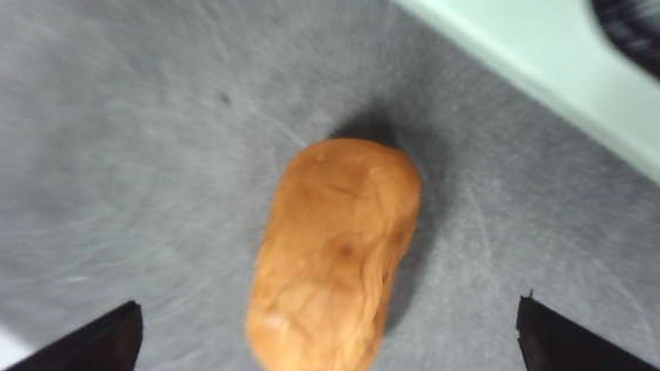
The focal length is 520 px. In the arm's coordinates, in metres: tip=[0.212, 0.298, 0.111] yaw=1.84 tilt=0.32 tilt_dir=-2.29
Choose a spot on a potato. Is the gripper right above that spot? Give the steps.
Potato: pixel (334, 264)
Where the gripper would land: (354, 273)
Error right in the image: about -0.006 m
Error up in the image: about 0.003 m
Image right, in the arm's axes = (cos(yaw), sin(yaw)) = (cos(1.84), sin(1.84)) = (-0.266, 0.964)
Image up, in the arm's axes = (-sin(yaw), cos(yaw)) = (-0.964, -0.266)
Move = error right * image right + error up * image up = -0.006 * (-0.266, 0.964) + 0.003 * (-0.964, -0.266) = (-0.001, -0.007) m
Goal = tip + move = (0.212, 0.298) + (-0.001, -0.007) = (0.211, 0.291) m
Distance to move = sqrt((-0.001)^2 + (-0.007)^2) = 0.007 m
Lined up (within 0.02 m)? 0.007 < 0.02, so yes
